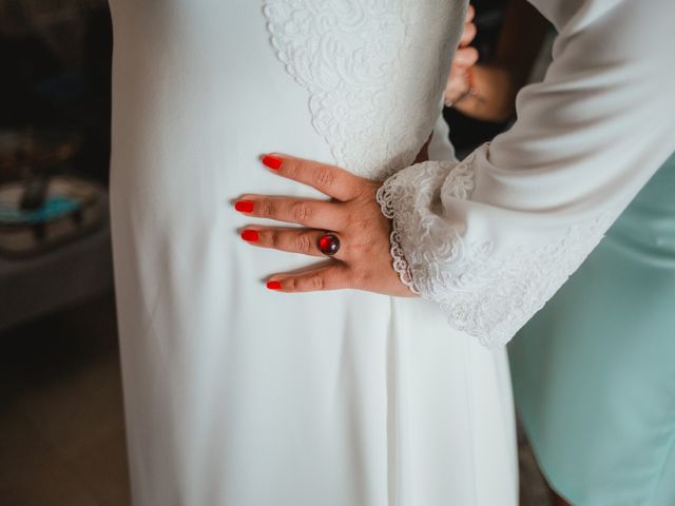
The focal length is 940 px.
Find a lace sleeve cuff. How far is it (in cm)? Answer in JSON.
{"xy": [478, 250], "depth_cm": 78.2}
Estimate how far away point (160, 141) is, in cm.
84.4
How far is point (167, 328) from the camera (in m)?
0.925
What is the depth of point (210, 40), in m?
0.799
